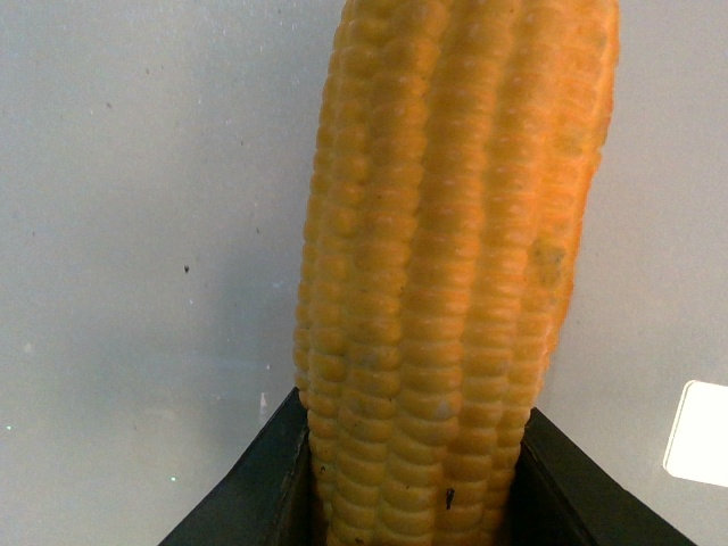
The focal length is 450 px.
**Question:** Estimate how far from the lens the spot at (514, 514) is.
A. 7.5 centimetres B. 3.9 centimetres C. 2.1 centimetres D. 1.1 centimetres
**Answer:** A

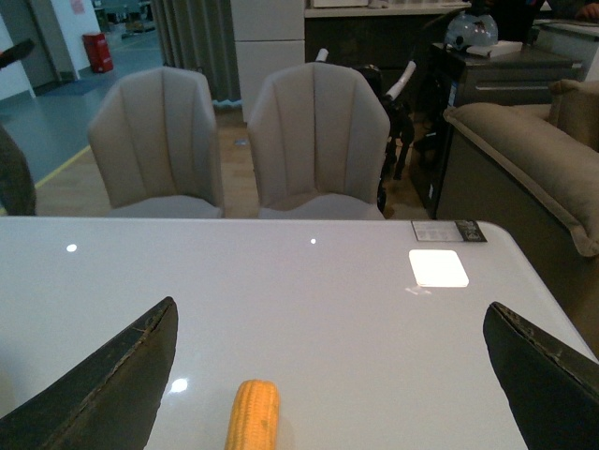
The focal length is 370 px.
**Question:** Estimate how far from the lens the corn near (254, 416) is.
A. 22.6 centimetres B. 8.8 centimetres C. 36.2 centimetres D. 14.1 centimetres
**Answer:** C

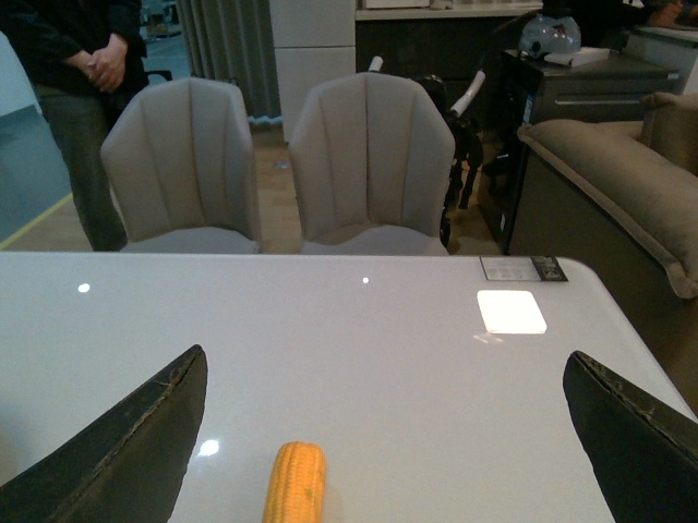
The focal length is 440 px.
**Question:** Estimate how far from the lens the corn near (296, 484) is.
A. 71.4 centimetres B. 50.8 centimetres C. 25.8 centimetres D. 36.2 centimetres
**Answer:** D

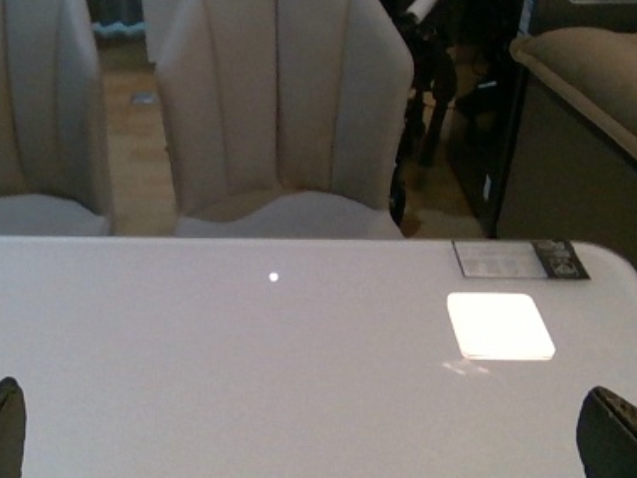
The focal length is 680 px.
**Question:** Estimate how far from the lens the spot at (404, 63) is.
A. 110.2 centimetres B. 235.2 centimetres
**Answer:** A

